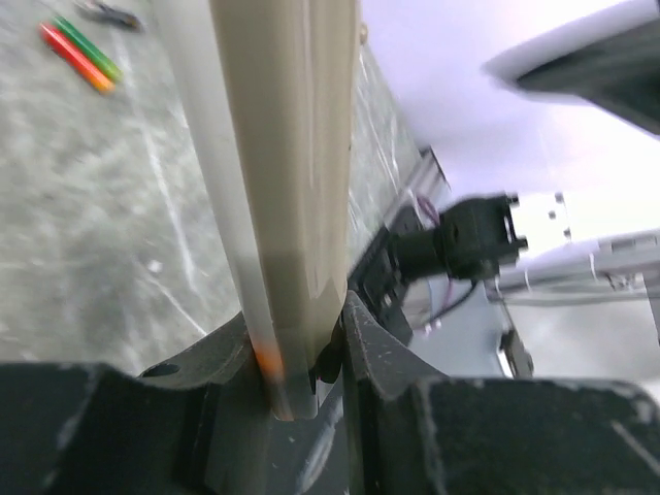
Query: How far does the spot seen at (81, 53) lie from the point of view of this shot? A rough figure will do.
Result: 10 inches.
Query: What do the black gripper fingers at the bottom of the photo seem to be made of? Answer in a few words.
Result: Black plastic or rubber
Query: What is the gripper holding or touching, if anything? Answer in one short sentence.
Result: The gripper is holding a long, pale beige and white object between its fingers.
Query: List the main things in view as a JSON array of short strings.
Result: ["black gripper fingers", "long pale beige and white object", "red and orange stick-shaped object", "green stick-shaped object", "grey mottled surface", "black mechanical equipment", "pale wall"]
